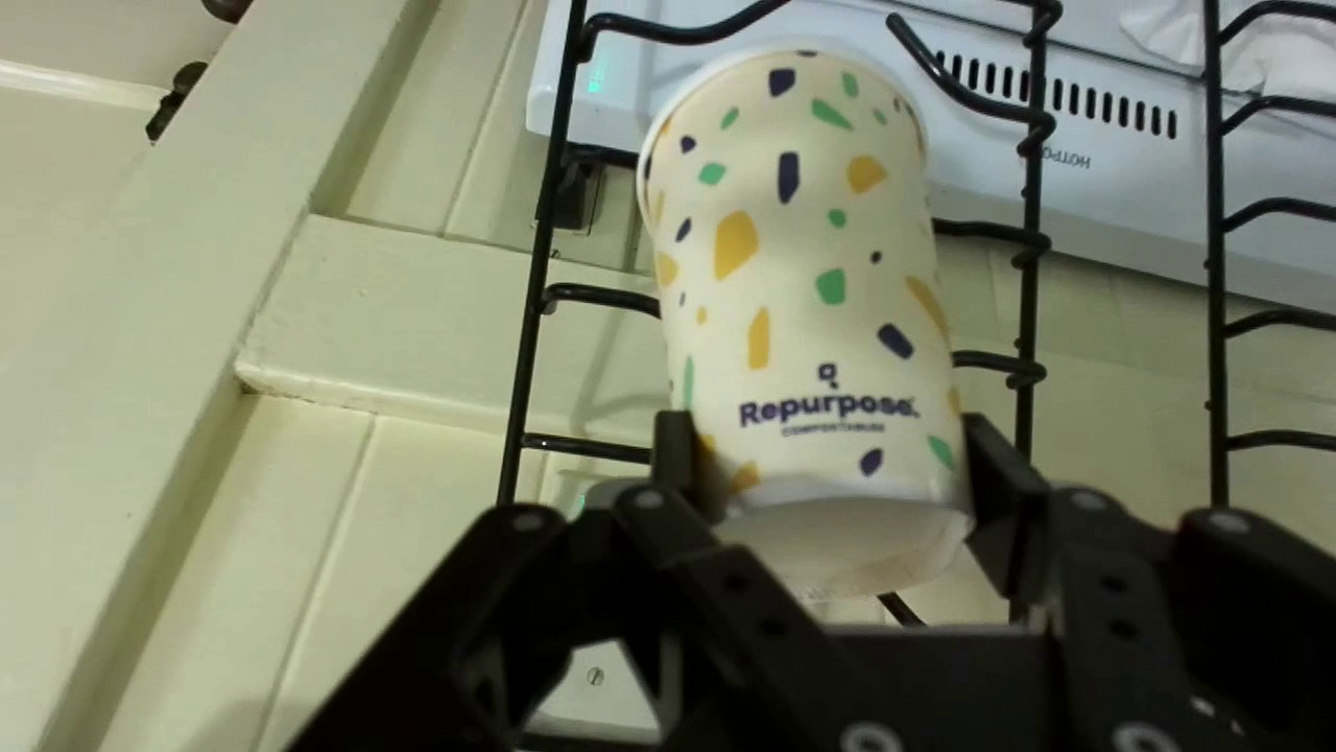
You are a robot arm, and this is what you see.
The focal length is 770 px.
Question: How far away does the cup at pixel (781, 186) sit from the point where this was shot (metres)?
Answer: About 0.165 m.

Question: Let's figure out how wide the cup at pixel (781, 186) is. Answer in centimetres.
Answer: About 5.9 cm.

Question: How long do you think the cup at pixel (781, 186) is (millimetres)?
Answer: About 129 mm.

